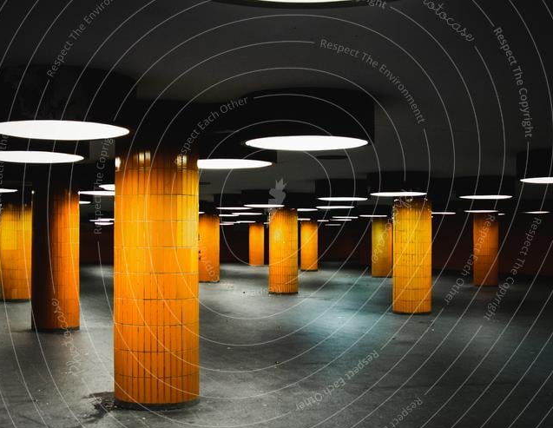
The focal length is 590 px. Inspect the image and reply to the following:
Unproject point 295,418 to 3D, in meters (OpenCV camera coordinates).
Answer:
(0.30, 3.20, 9.20)

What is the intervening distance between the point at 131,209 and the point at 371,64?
4.51 meters

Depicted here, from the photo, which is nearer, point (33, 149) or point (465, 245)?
point (33, 149)

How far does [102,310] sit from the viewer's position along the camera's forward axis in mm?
22376

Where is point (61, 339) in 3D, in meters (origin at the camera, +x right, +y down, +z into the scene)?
(-5.93, 3.47, 16.21)

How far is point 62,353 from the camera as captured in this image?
1428 cm

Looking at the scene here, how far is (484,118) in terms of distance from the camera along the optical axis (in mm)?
11861

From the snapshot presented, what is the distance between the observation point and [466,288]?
32812 millimetres

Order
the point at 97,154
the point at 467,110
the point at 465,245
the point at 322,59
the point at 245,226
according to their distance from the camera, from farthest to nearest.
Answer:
the point at 245,226 → the point at 465,245 → the point at 97,154 → the point at 467,110 → the point at 322,59

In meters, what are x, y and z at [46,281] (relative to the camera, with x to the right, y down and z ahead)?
(-6.87, 2.02, 17.61)

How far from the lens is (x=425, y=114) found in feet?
38.0

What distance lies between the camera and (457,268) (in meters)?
48.3

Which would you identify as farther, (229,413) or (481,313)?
(481,313)

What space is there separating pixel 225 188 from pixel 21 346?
1650 centimetres

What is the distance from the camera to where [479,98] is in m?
10.2

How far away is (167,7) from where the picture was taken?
5.83 m

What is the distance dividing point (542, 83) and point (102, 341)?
12.3 metres

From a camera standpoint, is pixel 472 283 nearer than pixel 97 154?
No

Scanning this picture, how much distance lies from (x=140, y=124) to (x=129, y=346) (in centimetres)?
369

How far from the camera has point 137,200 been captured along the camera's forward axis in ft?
31.9

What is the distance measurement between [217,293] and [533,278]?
2342cm

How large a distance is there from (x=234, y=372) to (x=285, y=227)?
18438mm

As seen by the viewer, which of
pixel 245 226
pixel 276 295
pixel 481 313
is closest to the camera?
pixel 481 313
